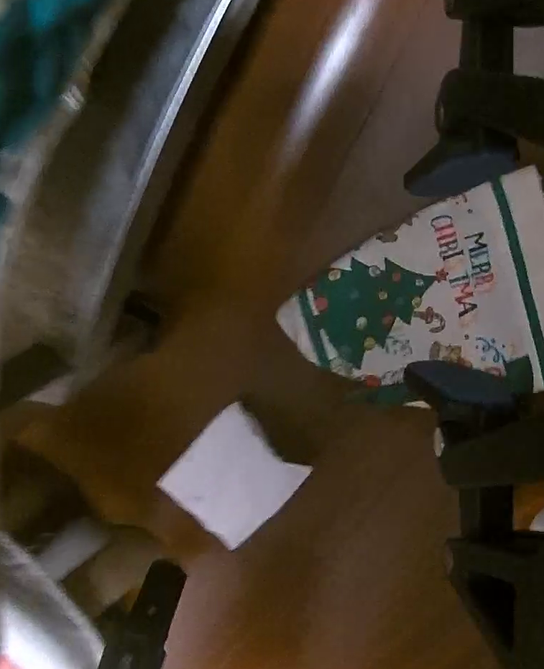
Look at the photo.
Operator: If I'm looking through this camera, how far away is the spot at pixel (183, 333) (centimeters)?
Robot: about 39.2 cm
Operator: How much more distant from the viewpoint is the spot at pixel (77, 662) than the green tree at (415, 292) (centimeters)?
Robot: about 5.8 cm
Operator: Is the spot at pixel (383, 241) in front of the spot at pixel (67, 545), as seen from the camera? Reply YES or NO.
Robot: YES
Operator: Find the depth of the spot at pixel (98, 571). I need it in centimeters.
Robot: about 42.9 cm
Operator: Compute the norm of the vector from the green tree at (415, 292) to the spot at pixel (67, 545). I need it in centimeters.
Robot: about 37.8 cm
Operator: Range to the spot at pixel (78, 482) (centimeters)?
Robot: about 48.6 cm
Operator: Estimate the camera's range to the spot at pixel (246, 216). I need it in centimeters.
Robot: about 34.8 cm
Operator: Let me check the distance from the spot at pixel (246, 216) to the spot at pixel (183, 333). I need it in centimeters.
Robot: about 10.2 cm
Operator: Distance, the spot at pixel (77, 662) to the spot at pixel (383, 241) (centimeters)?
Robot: about 40.7 cm
